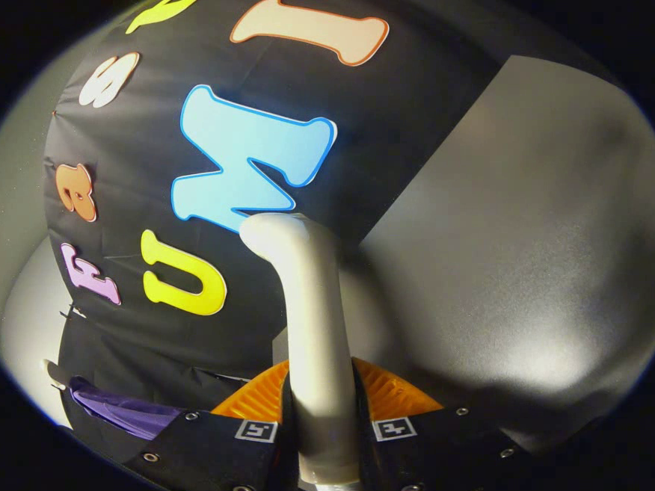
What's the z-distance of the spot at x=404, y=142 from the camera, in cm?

It's about 41.3 centimetres away.

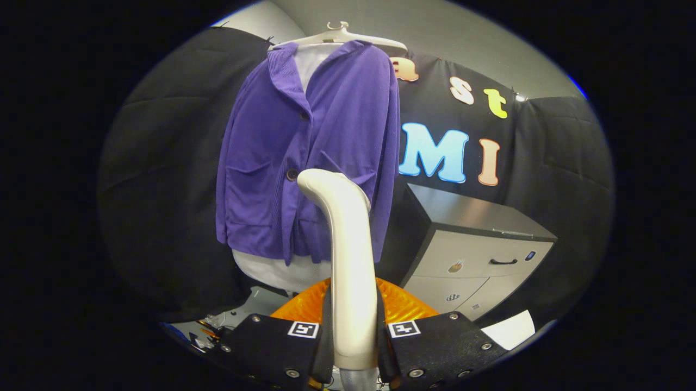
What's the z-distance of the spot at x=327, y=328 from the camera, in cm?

It's about 6.5 centimetres away.

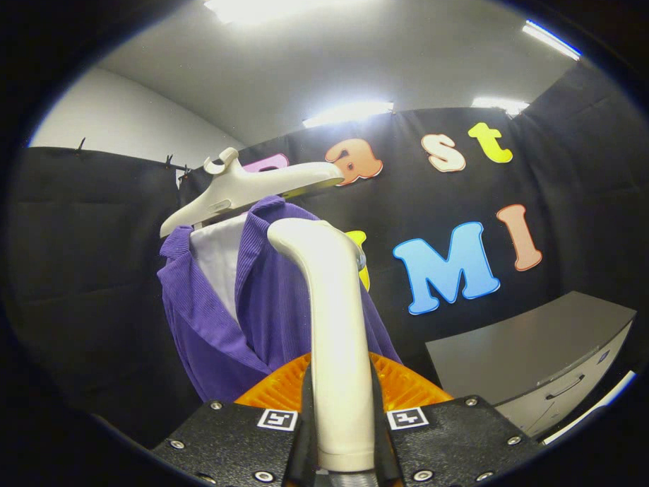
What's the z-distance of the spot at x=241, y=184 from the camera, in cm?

It's about 37.8 centimetres away.

